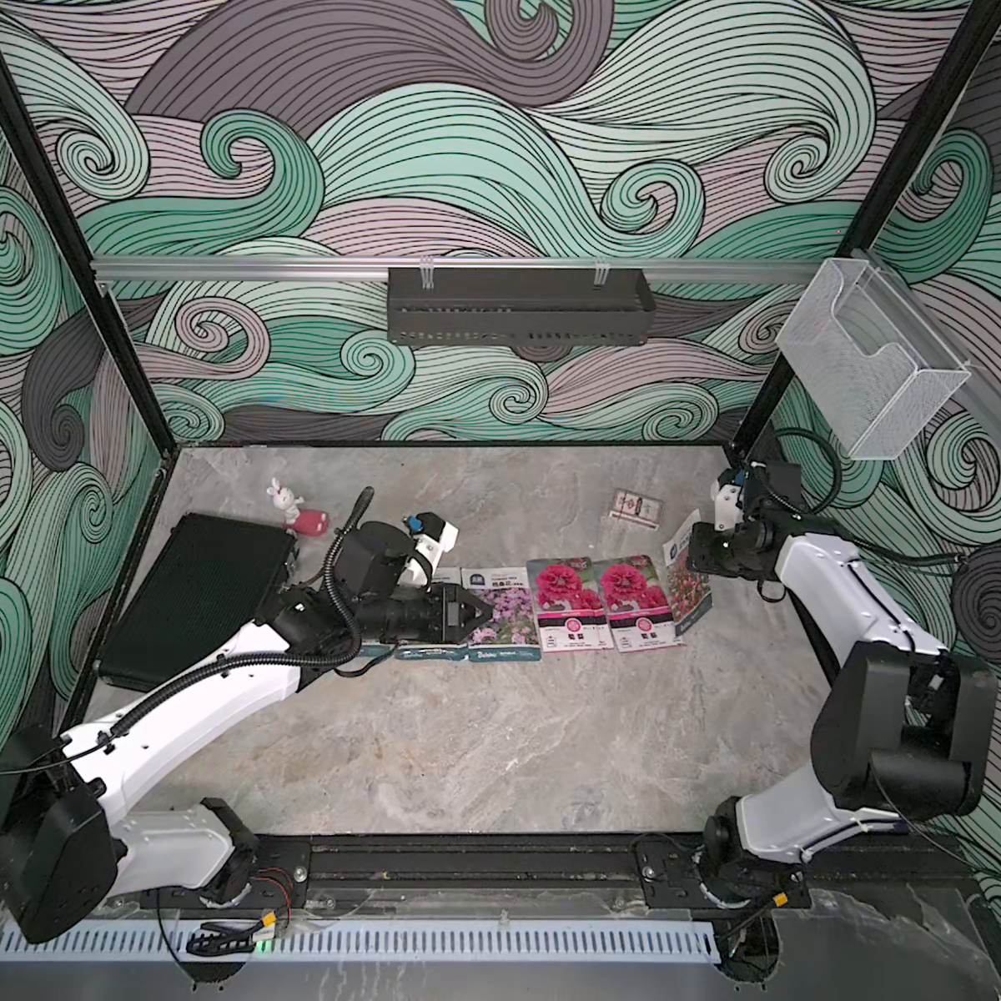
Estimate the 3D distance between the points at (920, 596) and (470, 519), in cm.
67.2
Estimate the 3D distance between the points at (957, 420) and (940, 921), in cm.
60.6
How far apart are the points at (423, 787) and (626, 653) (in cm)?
37.2
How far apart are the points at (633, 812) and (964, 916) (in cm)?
38.4
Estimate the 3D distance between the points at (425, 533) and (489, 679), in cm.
33.9
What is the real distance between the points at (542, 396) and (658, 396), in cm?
23.0
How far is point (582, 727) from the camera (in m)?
0.876
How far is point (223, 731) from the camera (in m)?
0.502
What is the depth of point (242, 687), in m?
0.496
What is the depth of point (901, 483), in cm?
87.1
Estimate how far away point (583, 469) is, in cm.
121.1
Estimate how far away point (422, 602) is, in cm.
66.4
